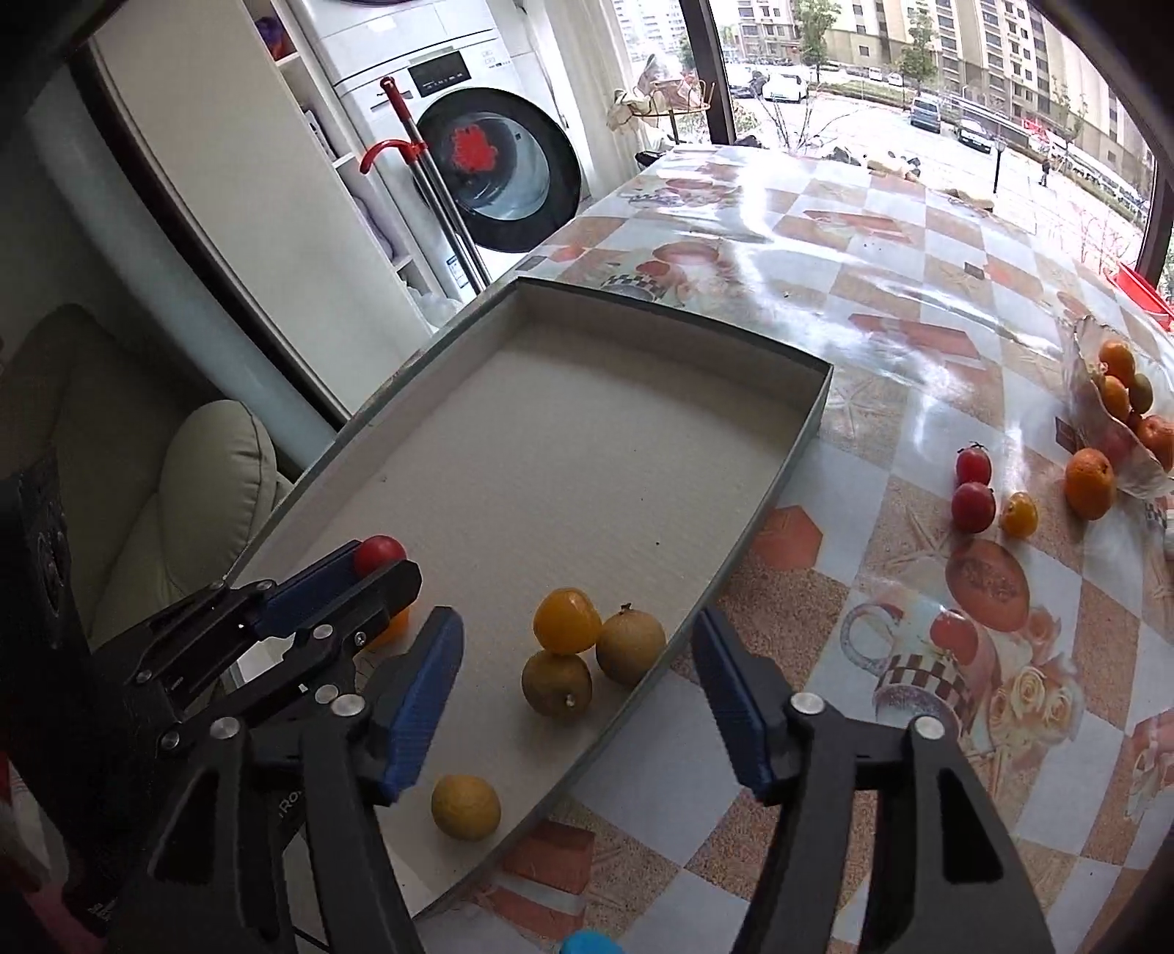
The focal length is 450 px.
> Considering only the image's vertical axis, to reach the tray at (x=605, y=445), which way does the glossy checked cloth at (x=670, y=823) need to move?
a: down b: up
b
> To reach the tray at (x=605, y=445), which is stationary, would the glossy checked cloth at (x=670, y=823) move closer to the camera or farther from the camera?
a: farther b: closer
a
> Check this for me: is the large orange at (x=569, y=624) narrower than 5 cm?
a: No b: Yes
b
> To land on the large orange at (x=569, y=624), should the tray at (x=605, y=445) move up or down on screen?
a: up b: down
b
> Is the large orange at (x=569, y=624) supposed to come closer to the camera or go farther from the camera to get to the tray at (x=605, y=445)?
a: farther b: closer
a
